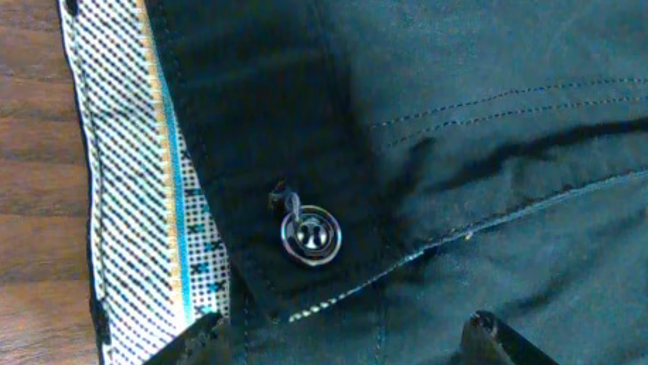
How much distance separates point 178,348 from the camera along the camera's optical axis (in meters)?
0.076

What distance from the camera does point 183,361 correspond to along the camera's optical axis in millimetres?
72

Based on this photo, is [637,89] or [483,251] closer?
[483,251]

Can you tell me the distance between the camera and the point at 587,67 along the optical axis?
0.156 m

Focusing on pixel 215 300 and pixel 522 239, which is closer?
pixel 215 300

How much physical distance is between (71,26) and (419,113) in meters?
0.093

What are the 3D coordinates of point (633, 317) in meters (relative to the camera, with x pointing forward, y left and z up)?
(0.155, -0.108, -0.047)

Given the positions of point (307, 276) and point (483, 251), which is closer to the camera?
point (307, 276)

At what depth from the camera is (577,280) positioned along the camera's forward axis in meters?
0.148

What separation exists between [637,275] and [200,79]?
160mm

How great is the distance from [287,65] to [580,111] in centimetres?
10.3

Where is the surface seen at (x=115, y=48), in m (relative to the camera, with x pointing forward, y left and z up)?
(0.112, 0.050, 0.032)

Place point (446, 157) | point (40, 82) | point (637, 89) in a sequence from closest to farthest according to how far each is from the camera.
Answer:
point (40, 82)
point (446, 157)
point (637, 89)

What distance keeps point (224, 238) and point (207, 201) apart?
0.010 metres

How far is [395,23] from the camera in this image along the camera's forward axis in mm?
134

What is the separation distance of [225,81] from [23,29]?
1.86 inches

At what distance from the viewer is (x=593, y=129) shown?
0.154 meters

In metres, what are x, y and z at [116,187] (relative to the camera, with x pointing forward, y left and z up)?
(0.114, 0.050, -0.001)

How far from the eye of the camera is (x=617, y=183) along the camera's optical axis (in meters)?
0.151

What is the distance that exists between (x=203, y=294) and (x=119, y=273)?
20mm

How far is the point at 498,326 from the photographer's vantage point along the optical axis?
82 mm

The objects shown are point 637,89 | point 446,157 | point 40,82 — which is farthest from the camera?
point 637,89

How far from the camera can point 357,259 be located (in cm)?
12.0
